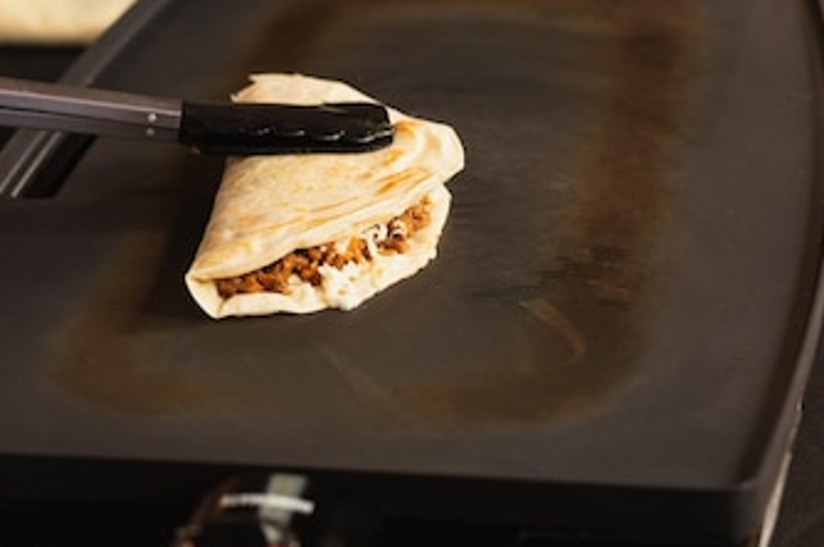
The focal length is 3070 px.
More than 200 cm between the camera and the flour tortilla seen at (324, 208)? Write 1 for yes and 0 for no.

0

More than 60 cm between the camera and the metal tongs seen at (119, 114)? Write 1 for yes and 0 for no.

1

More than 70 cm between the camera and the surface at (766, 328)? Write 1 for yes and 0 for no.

1

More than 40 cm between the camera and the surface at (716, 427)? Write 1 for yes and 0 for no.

1

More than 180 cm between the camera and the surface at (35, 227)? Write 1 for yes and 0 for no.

0

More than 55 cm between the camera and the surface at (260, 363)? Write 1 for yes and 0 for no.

1

